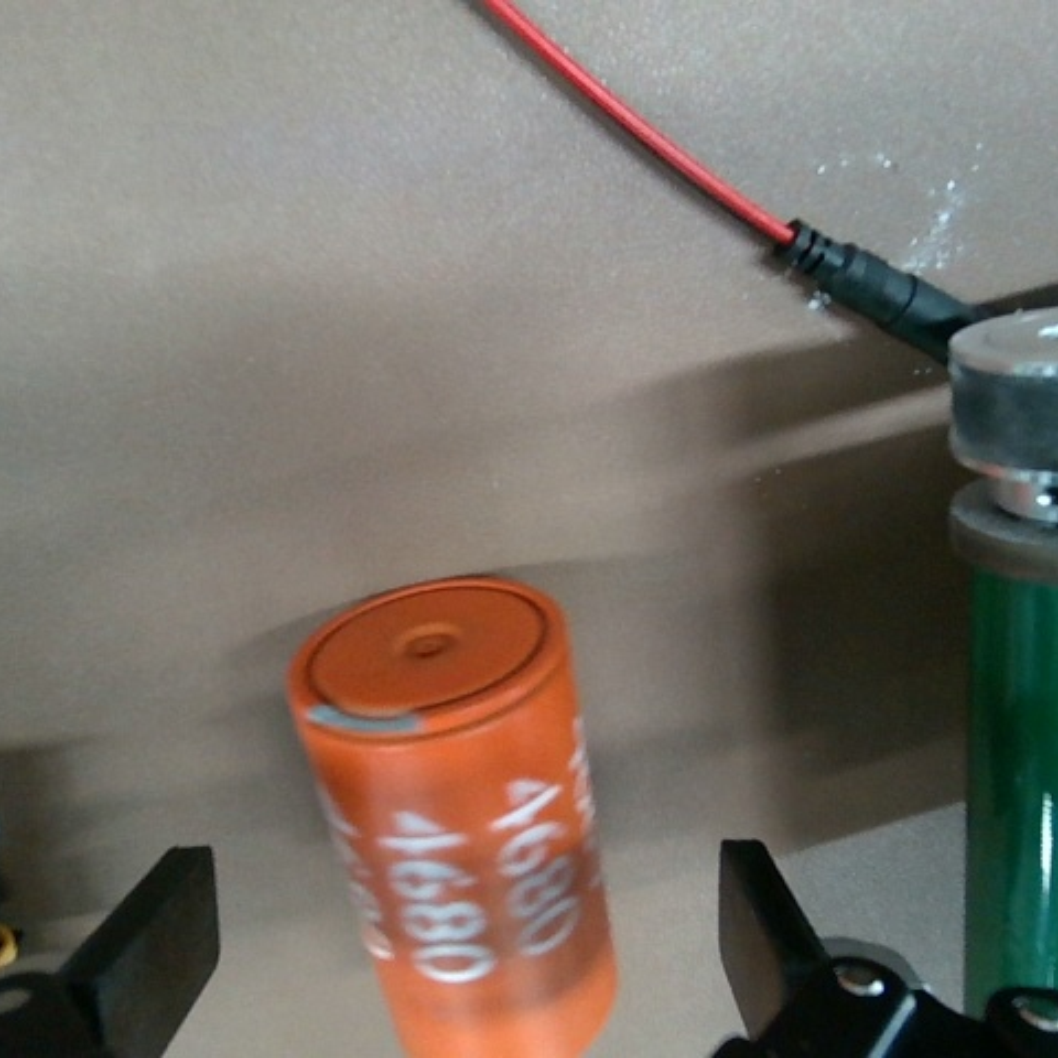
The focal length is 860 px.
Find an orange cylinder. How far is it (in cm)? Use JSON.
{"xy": [435, 706], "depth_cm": 12.8}
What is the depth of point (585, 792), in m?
0.15
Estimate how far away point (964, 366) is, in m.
0.10
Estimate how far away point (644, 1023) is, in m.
0.21
